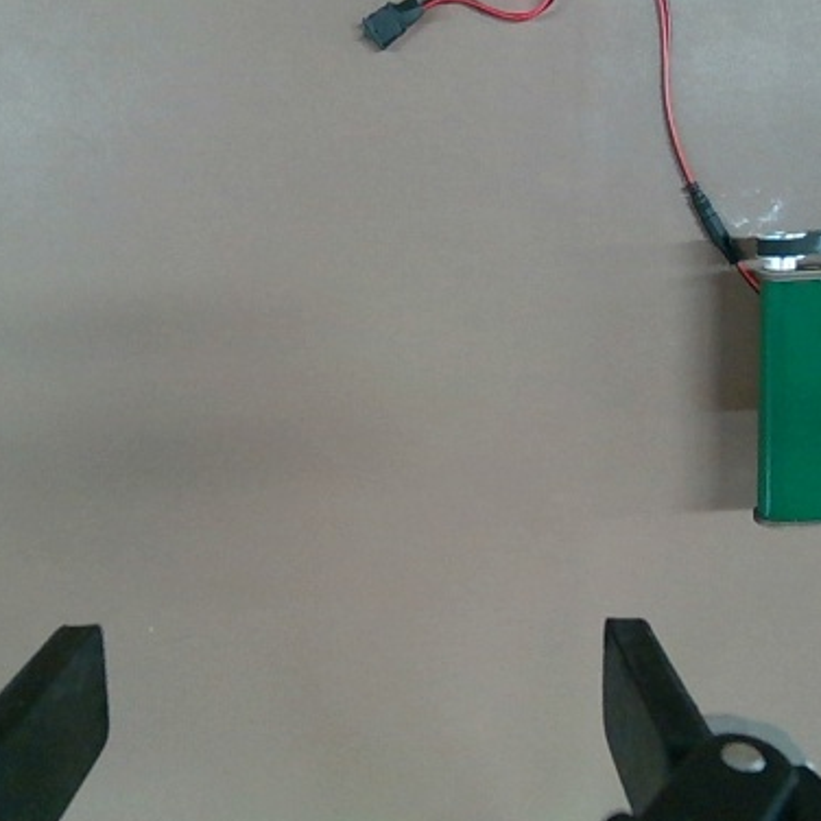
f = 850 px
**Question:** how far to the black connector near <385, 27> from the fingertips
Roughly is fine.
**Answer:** 43 cm.

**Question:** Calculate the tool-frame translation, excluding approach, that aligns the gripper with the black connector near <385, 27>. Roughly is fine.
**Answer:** 1 cm to the left; 21 cm up.

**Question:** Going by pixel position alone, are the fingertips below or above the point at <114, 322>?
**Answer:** Below.

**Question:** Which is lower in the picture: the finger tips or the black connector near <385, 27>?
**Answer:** The finger tips.

